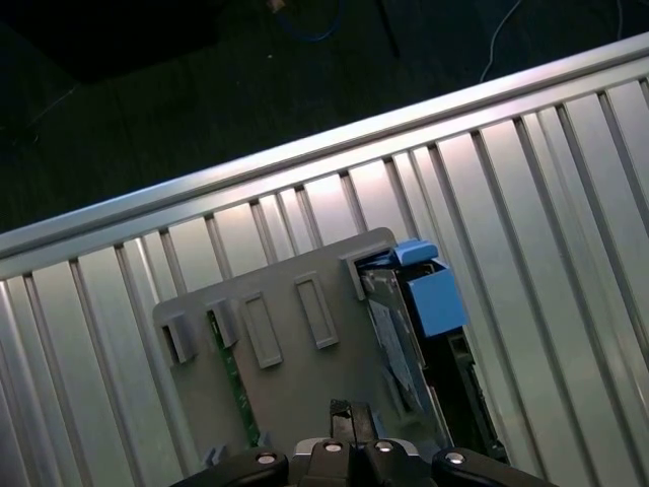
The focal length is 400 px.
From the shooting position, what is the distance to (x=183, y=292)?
0.332m

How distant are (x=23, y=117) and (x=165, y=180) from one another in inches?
18.16

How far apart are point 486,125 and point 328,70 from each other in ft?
3.095

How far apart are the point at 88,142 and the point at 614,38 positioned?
1607mm

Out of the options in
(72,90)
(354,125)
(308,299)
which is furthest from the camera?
(72,90)

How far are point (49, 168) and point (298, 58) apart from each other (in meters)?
0.797

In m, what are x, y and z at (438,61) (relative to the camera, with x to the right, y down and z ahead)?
(0.340, -0.559, 1.191)

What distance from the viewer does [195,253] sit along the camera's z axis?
1.093 feet

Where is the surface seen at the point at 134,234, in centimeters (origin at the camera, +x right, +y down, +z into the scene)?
(-15.9, -1.1, 33.3)

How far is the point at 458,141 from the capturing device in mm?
343

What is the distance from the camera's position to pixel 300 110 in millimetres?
1171

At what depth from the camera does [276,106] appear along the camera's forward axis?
1170 mm

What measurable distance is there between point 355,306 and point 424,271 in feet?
0.472

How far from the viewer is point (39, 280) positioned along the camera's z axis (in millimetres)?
328

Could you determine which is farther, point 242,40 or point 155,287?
point 242,40

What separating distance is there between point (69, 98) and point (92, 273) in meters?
1.103

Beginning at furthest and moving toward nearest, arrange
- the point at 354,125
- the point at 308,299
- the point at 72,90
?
the point at 72,90 > the point at 354,125 > the point at 308,299

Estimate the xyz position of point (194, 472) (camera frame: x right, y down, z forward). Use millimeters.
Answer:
(-105, 180, 319)

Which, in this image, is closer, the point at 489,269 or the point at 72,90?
the point at 489,269

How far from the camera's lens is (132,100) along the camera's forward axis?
1.165 meters

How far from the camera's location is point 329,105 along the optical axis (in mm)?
1174

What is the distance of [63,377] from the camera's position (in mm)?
325
